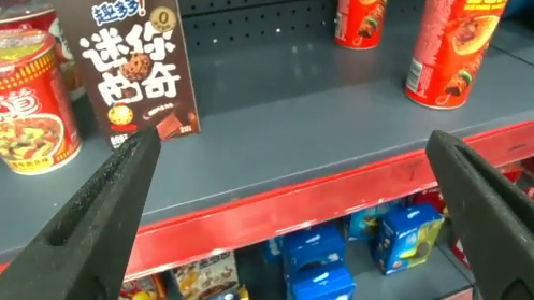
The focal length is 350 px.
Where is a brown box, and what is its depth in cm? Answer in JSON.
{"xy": [118, 11], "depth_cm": 25.9}
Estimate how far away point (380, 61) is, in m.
0.473
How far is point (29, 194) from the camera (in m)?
0.289
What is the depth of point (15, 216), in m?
0.270
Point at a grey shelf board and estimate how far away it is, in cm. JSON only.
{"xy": [309, 114], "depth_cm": 37.9}
